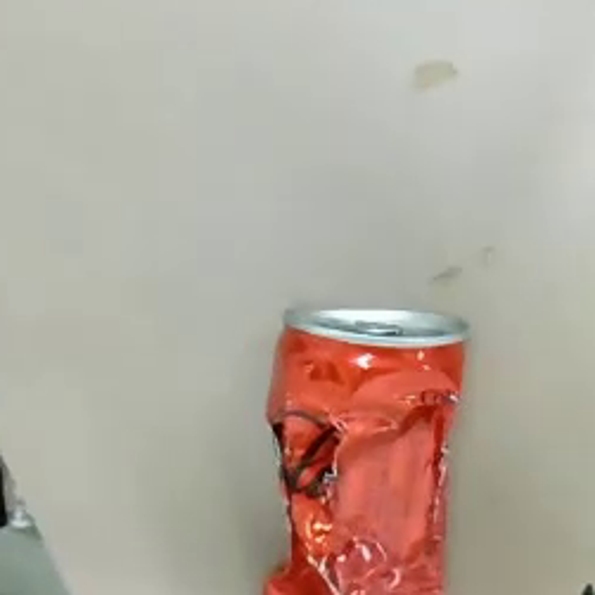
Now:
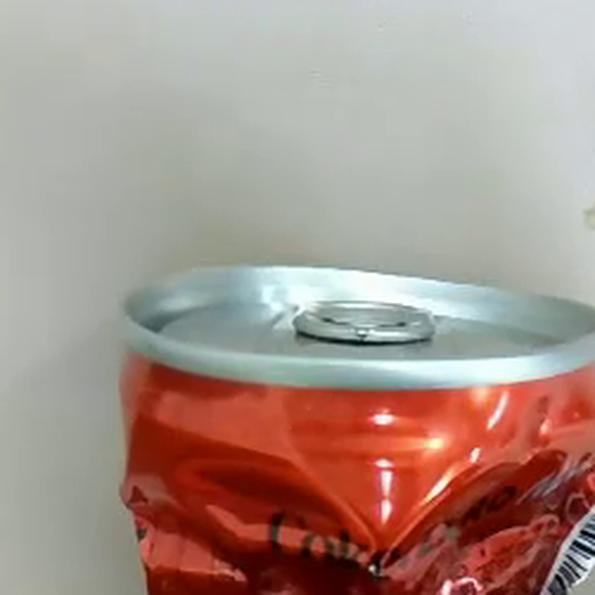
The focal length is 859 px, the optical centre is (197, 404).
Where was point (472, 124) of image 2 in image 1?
[369, 239]
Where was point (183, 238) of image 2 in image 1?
[239, 296]
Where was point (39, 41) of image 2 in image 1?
[171, 204]
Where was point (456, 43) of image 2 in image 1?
[360, 202]
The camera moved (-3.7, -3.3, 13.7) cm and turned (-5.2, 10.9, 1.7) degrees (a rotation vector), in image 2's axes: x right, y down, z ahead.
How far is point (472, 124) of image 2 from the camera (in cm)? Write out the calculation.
In image 1: (369, 239)
Lens distortion: too large to triangulate
Depth by eye: about 11.2 cm
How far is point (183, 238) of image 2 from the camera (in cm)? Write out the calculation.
In image 1: (239, 296)
Lens distortion: small
Corrected for the turn = (239, 296) rotated by (5.2, -10.9, -1.7) degrees = (69, 215)
Shift in x = 69 - 183 = -114 px
Pixels from centre = 69 - 197 = -128 px
Depth = (focal length * move right - pixels from centre * move ahead) / shift = (859 * (-3.7) - (-128) * 13.7) / (-114) = (-3178.3 - (-1753.6)) / (-114) = -1424.7 / (-114) = 12.5 cm
